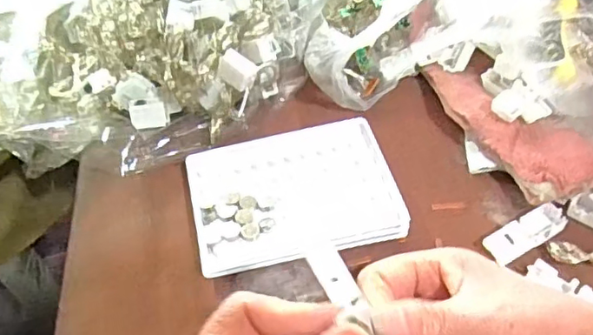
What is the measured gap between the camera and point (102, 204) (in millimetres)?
406

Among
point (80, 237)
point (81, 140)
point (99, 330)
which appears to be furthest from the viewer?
point (81, 140)

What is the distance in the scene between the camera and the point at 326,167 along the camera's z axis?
39.8 cm

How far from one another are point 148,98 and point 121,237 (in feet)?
0.342

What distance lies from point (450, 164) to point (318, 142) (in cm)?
9.4

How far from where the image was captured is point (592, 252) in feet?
1.164

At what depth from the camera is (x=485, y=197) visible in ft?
1.291

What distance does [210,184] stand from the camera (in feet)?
1.275

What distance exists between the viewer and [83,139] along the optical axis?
0.434 meters

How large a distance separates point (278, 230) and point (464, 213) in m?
0.125

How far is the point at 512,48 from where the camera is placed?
0.412m

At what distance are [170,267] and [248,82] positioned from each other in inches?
5.38

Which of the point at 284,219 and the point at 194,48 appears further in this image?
the point at 194,48

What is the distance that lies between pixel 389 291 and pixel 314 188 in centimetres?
13.3

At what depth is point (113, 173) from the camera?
0.420m

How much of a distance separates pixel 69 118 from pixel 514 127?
1.033ft

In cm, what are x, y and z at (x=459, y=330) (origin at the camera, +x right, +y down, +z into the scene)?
(6.3, 6.3, 22.5)

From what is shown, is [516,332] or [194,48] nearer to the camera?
[516,332]

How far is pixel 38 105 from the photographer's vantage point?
0.425 metres

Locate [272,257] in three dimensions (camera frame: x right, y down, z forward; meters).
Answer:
(-0.015, 0.054, 0.354)

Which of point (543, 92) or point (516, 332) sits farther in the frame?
point (543, 92)

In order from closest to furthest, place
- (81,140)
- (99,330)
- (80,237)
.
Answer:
(99,330), (80,237), (81,140)

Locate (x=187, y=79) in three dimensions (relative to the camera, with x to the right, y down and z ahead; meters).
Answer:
(-0.078, -0.062, 0.415)
